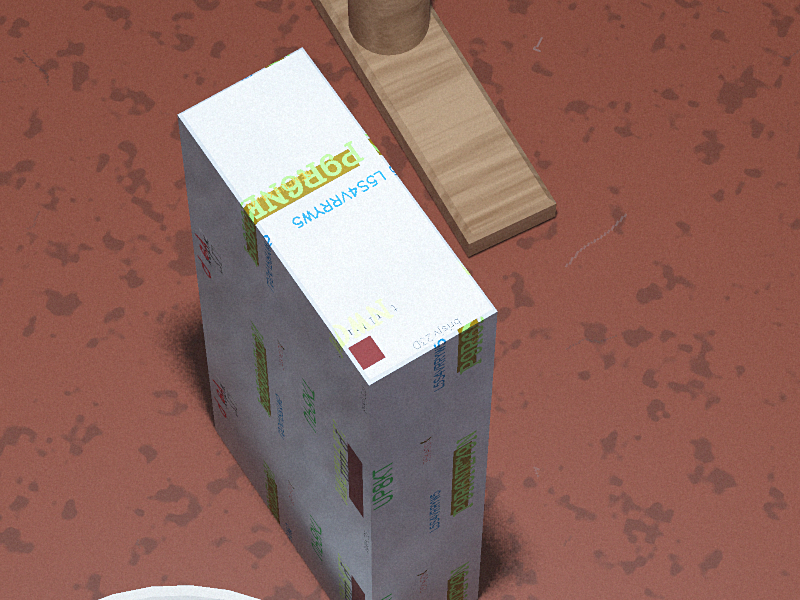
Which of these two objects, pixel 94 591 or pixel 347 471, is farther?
pixel 94 591

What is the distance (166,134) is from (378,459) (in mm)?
229

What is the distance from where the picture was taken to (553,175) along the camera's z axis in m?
0.930

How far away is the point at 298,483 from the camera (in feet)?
2.699

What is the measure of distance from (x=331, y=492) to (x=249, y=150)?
11.0cm

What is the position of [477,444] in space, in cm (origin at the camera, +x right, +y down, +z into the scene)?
(2.0, 3.7, 76.7)

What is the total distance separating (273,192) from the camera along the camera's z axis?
719 mm

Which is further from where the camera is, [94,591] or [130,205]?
[130,205]

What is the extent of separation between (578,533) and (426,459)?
132 millimetres

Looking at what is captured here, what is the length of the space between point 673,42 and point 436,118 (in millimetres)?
83

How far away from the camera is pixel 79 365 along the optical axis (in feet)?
2.952

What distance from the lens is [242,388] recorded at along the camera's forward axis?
0.825m

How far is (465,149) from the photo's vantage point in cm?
92.0

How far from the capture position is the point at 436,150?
0.920 m

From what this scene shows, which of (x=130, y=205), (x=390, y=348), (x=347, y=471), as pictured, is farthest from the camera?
(x=130, y=205)

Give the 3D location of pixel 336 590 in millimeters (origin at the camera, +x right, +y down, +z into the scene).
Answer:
(-18, 81, 851)

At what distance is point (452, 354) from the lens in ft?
2.332

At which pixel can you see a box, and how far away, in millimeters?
(339,340), 702 millimeters
